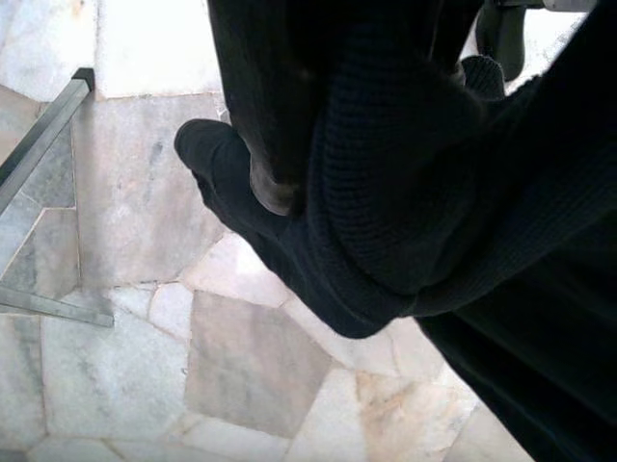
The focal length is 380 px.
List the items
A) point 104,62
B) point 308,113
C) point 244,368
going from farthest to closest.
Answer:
1. point 244,368
2. point 104,62
3. point 308,113

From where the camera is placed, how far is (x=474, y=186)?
2.54 inches

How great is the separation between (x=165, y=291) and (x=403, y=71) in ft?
2.324

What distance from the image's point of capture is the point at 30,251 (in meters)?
0.664

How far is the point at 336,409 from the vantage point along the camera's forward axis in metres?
0.771

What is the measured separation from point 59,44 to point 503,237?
72.1 centimetres

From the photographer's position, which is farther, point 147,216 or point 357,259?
point 147,216

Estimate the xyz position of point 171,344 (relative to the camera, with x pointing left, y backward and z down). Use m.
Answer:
(0.264, -0.733, 0.204)

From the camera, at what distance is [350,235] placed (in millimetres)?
63

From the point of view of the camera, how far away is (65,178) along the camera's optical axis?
629mm

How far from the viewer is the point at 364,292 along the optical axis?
0.230ft

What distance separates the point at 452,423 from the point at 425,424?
2.24 inches

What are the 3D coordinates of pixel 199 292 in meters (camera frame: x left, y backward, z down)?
(0.202, -0.708, 0.100)

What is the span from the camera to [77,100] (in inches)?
21.79

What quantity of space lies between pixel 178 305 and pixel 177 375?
152mm

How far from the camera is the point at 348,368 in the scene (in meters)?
0.751

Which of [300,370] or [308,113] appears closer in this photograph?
[308,113]

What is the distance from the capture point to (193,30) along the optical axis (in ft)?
1.890

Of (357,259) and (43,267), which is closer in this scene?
(357,259)

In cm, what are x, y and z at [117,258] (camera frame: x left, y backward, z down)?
(34.0, -67.8, 3.6)

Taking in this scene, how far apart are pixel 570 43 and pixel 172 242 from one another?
675mm

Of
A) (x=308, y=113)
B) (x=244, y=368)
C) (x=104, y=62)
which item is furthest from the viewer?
(x=244, y=368)

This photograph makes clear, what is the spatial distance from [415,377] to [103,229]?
25.38 inches
